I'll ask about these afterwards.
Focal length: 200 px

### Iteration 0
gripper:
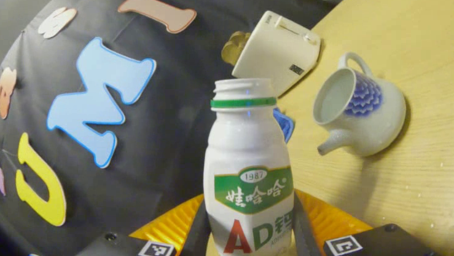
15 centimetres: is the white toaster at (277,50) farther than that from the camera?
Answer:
yes
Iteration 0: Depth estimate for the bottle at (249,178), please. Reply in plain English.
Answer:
Along the camera's viewing axis, the bottle at (249,178) is 10.0 centimetres out.

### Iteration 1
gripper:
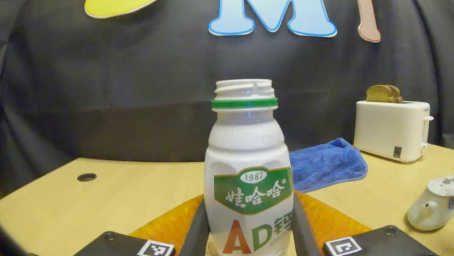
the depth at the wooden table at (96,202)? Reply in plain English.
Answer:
The wooden table at (96,202) has a depth from the camera of 31.5 centimetres.
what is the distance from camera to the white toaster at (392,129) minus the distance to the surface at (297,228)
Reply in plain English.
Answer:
Along the optical axis, the white toaster at (392,129) is offset behind the surface at (297,228) by 28.2 centimetres.

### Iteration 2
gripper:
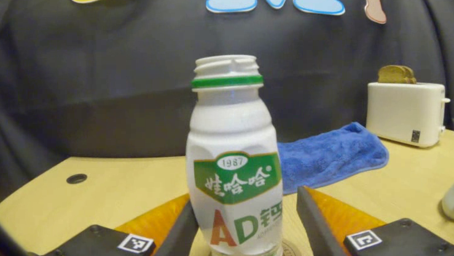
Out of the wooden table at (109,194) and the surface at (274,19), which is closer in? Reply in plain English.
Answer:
When the wooden table at (109,194) and the surface at (274,19) are compared by distance to the camera, the closer is the wooden table at (109,194).

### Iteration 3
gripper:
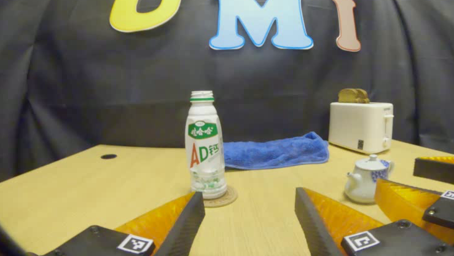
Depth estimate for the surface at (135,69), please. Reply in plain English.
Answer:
From the lens, the surface at (135,69) is about 63.5 centimetres away.
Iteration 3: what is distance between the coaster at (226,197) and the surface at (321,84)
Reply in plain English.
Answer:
Taking depth into account, the coaster at (226,197) and the surface at (321,84) are 57.1 centimetres apart.
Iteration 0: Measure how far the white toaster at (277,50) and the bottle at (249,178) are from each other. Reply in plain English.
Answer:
The actual distance between the white toaster at (277,50) and the bottle at (249,178) is close to 35.2 centimetres.
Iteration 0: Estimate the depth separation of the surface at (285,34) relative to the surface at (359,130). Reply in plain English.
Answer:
The additional distance from the camera to the surface at (285,34), beyond the surface at (359,130), is 22.3 centimetres.
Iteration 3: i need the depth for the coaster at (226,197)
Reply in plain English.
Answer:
The coaster at (226,197) has a depth from the camera of 34.6 centimetres.
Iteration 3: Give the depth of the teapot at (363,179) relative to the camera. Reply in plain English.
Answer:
Along the camera's viewing axis, the teapot at (363,179) is 24.9 centimetres out.
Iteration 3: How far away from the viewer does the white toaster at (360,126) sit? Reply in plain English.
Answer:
Looking through the camera, the white toaster at (360,126) is about 49.4 centimetres away.
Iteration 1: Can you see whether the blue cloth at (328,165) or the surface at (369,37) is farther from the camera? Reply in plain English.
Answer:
Between the blue cloth at (328,165) and the surface at (369,37), the greater distance from the camera belongs to the surface at (369,37).
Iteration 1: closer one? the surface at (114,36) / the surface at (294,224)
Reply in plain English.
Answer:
Of the surface at (114,36) and the surface at (294,224), the shallower in depth is the surface at (294,224).
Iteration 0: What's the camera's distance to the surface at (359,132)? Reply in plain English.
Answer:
The estimated depth of the surface at (359,132) from the camera is 13.3 centimetres.
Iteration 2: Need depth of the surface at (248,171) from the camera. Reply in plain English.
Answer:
The surface at (248,171) lies at roughly 9.4 centimetres from the camera.
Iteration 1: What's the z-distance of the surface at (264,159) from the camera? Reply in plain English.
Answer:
The z-distance from the camera to the surface at (264,159) is 9.5 centimetres.
